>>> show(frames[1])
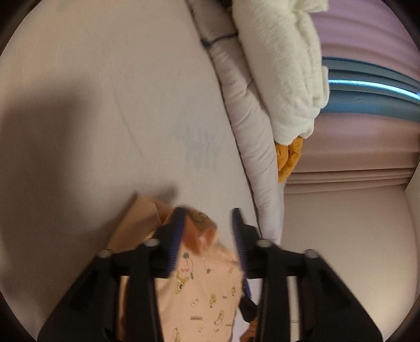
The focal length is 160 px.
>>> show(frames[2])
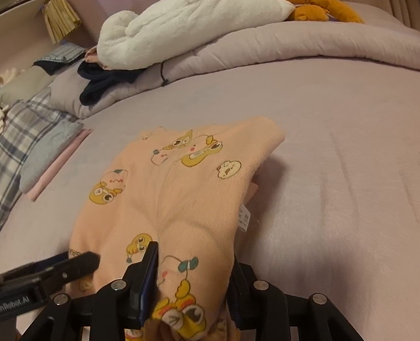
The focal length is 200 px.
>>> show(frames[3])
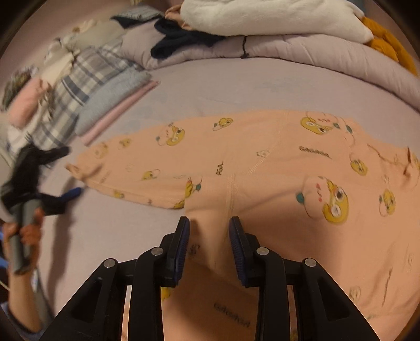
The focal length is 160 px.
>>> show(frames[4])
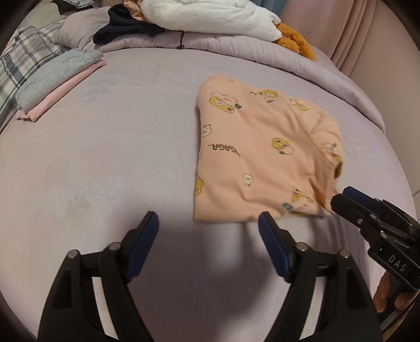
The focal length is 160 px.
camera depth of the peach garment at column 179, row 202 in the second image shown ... 10 cm.
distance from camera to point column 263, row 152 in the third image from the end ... 11 cm.
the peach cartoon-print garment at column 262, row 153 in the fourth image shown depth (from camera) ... 17 cm.
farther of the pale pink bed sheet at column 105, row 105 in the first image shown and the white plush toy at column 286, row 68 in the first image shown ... The white plush toy.
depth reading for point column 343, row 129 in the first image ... 86 cm.
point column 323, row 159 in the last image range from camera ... 15 cm.
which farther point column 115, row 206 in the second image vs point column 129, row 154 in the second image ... Point column 129, row 154 in the second image.
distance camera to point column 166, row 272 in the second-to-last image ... 7 cm.
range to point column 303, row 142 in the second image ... 17 cm.
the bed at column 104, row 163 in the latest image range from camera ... 15 cm.
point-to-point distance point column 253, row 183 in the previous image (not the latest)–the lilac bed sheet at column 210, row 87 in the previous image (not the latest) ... 23 cm.
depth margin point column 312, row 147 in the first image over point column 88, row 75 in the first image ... 99 cm.
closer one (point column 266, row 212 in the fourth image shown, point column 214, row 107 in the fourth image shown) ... Point column 266, row 212 in the fourth image shown.
